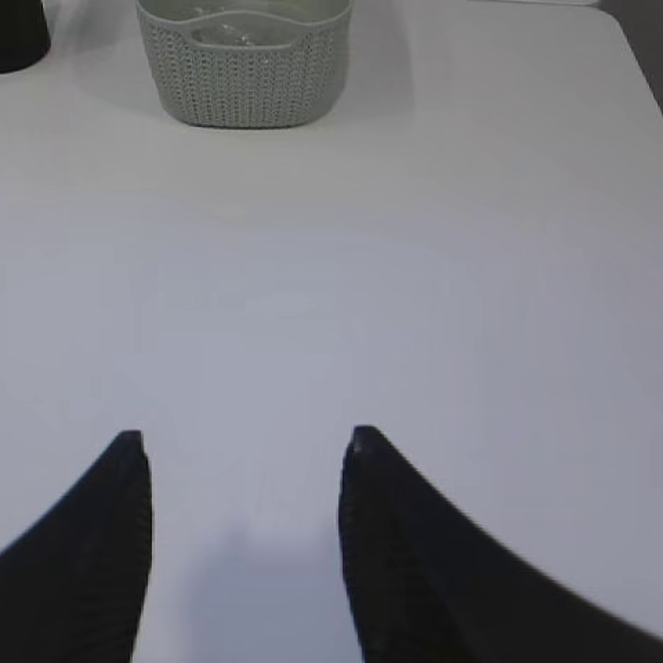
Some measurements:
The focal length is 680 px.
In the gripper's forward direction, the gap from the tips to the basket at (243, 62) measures 384 mm.
